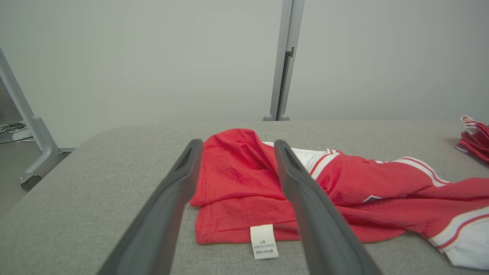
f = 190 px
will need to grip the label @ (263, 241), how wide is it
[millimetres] 26
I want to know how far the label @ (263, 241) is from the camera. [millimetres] 195
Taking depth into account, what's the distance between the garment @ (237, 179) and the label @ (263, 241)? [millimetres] 84
